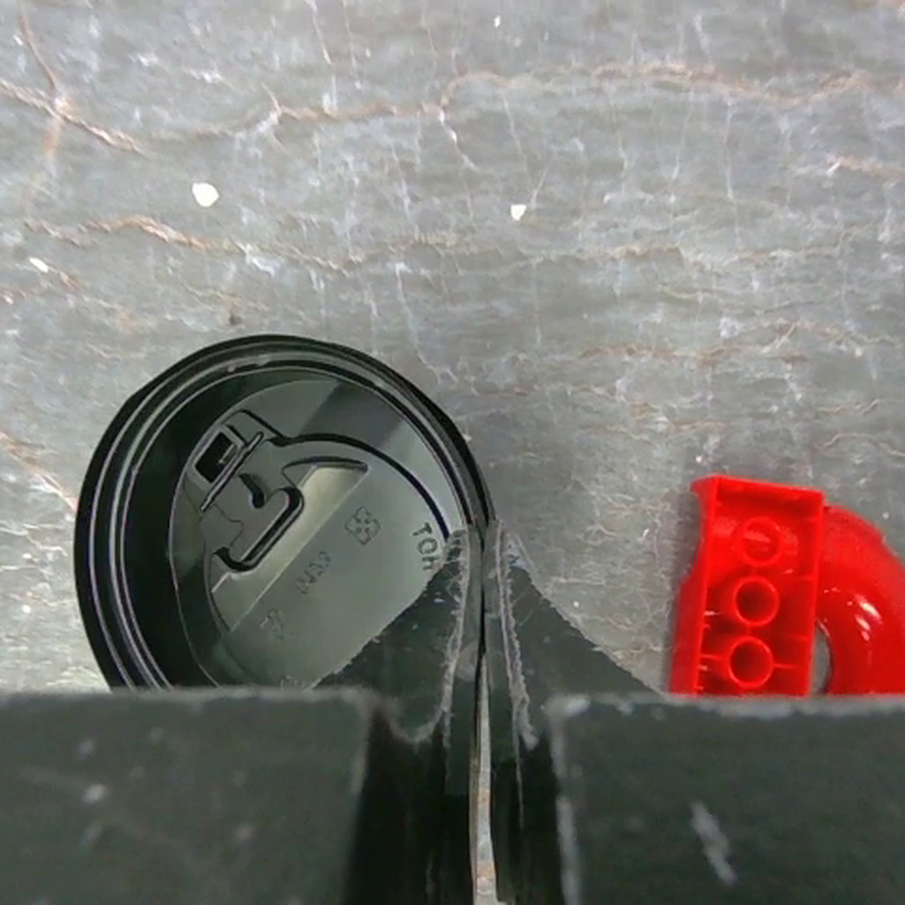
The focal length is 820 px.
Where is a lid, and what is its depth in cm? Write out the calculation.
Pixel: (283, 489)
Endpoints: (78, 510), (489, 510)
Span in pixels = 489 - 78 = 411 px
True span: about 8.5 cm
Distance = focal length * true span / span in pixels = 820 * 8.5 / 411 = 17.0 cm
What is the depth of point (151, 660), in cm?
16.5
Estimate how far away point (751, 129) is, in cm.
26.2
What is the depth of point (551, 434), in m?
0.245
